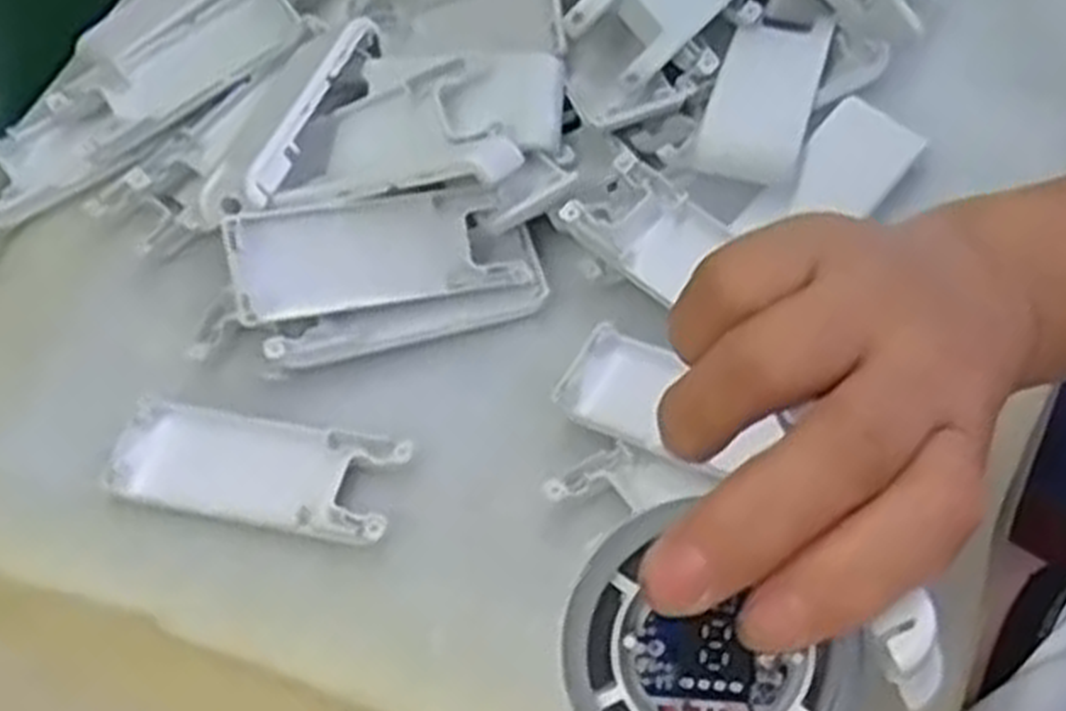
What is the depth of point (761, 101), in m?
0.455
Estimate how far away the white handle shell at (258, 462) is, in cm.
41.9
